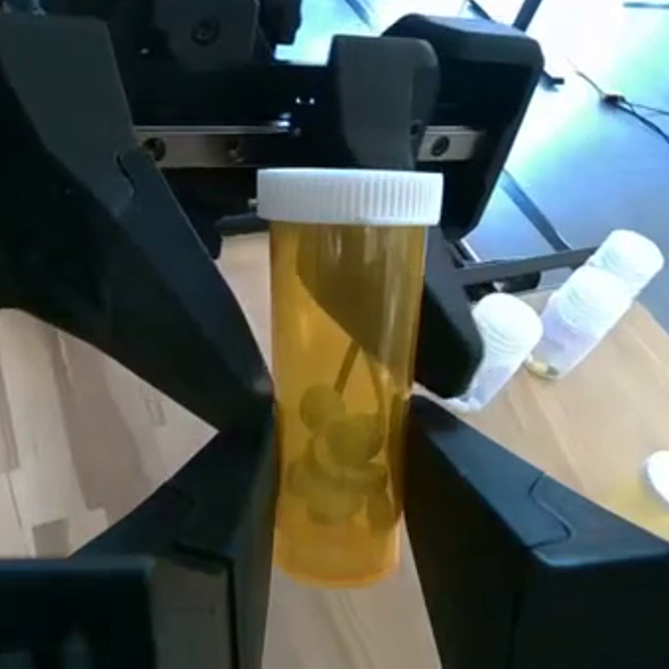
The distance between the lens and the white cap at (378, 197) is 8.6 centimetres.
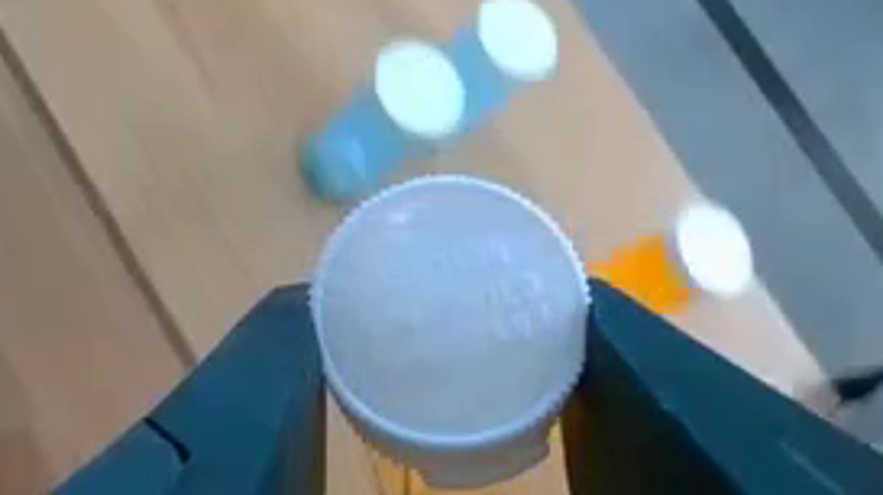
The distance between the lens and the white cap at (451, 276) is 9.5 centimetres.
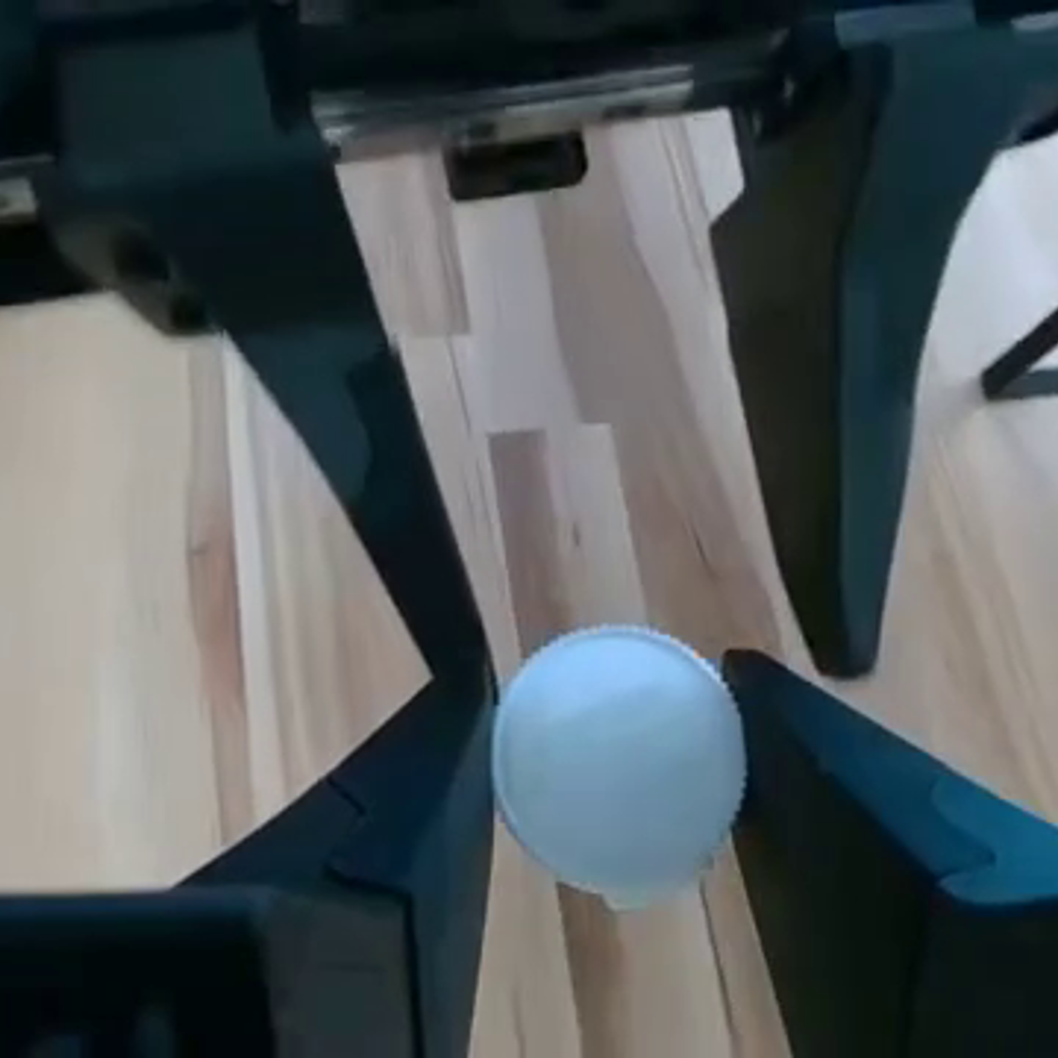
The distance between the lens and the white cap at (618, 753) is 9.3 centimetres.
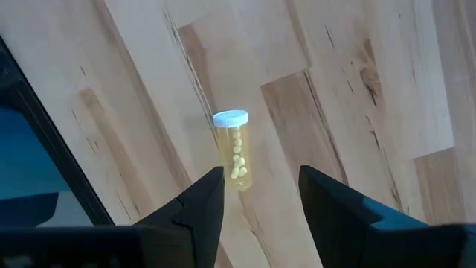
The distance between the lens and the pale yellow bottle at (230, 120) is 18.7 centimetres.
